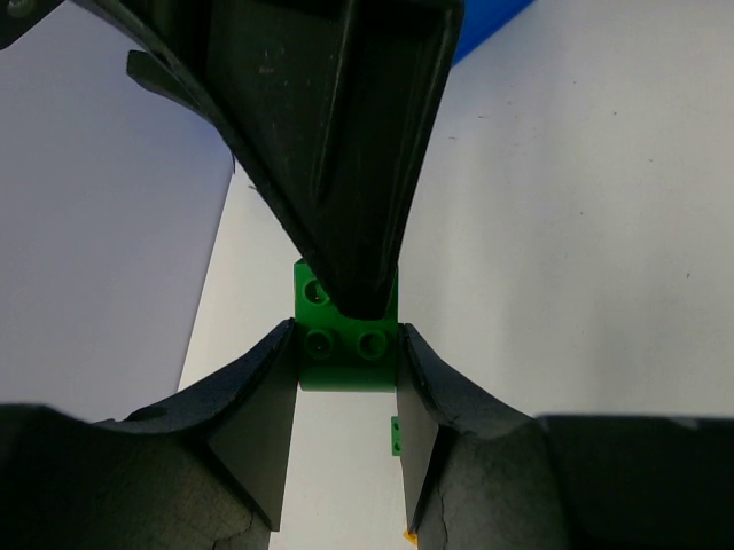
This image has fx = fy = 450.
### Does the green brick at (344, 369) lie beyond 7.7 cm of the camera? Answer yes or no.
Yes

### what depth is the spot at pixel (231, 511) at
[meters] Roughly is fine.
~0.08 m

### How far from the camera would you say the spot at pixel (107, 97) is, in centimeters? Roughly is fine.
~45 cm

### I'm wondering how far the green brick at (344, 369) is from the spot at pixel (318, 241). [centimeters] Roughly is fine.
~5 cm

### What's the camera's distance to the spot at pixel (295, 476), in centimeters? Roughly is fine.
~43 cm

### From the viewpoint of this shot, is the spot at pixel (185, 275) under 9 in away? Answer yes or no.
No

